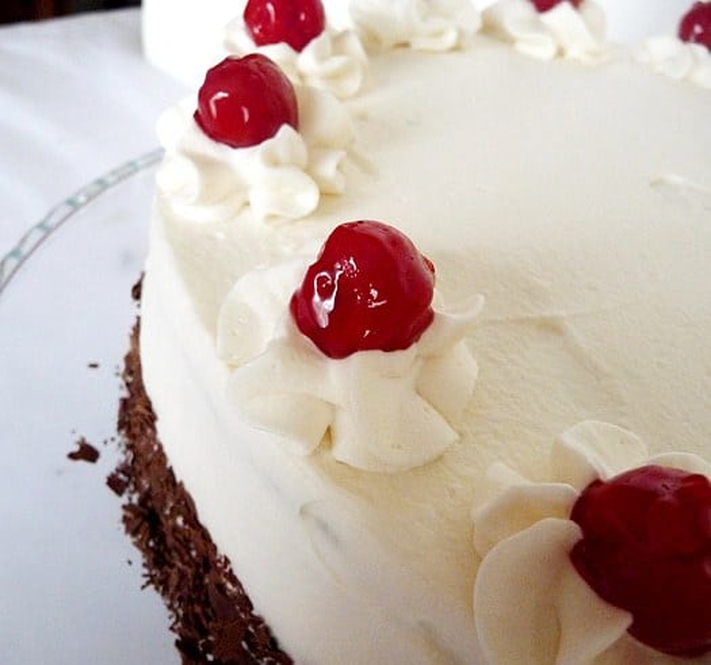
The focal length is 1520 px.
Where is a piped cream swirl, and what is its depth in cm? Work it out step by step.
Location: (350, 386)
Opposite edges: (217, 337), (461, 416)
Span in the image = √((461 - 217)² + (416 - 337)²) = 256 px
Real span ≈ 3.9 cm
Depth = focal length · real span / span in the image = 1520 · 3.9 / 256 = 23.2 cm
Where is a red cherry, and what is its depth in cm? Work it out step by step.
Location: (364, 291)
Opposite edges: (301, 331), (423, 256)
Span in the image = √((423 - 301)² + (331 - 256)²) = 143 px
Real span ≈ 2.1 cm
Depth = focal length · real span / span in the image = 1520 · 2.1 / 143 = 22.3 cm
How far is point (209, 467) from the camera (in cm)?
25.7
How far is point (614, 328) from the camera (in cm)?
26.5
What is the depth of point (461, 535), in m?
0.225
